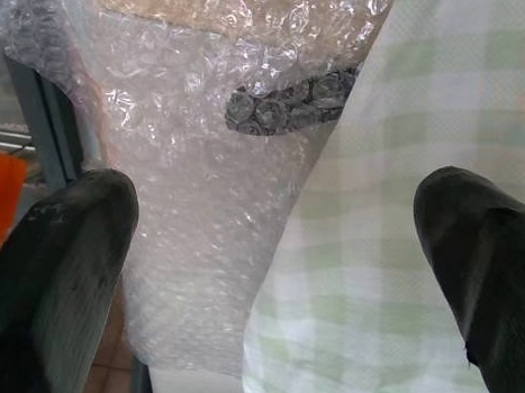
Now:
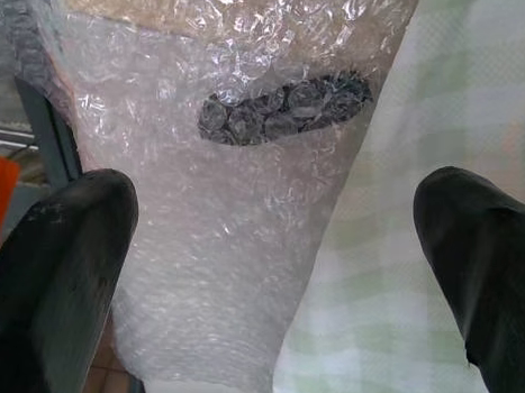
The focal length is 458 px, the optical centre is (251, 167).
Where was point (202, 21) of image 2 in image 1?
[233, 18]
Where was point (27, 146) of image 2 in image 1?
[22, 147]
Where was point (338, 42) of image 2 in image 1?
[361, 36]
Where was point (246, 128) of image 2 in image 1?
[273, 118]
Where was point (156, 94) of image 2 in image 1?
[184, 88]
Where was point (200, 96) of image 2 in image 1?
[229, 88]
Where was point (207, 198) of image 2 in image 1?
[230, 186]
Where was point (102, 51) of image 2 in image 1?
[132, 47]
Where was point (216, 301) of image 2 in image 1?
[233, 288]
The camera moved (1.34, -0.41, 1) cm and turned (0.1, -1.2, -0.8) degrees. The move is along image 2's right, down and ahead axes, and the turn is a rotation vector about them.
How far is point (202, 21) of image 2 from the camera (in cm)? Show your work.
In image 1: (233, 18)
Lens distortion: small
Without the rotation = (233, 18) rotated by (-0.1, 1.2, 0.8) degrees = (245, 19)
Parallax in x = 245 − 202 = 43 px
Pixels from centre = 245 − 251 = -6 px
Depth = (focal length × move right − pixels from centre × move ahead) / parallax = (458 × 1.34 − (-6) × 1) / 43 = (613.72 − (-6)) / 43 = 619.72 / 43 = 14.4 cm
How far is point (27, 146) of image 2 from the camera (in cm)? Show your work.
In image 1: (22, 147)
Lens distortion: small
Without the rotation = (22, 147) rotated by (-0.1, 1.2, 0.8) degrees = (34, 145)
Parallax in x = 34 − 27 = 7 px, too small to triangulate
Estimated depth ≈ 102.8 cm
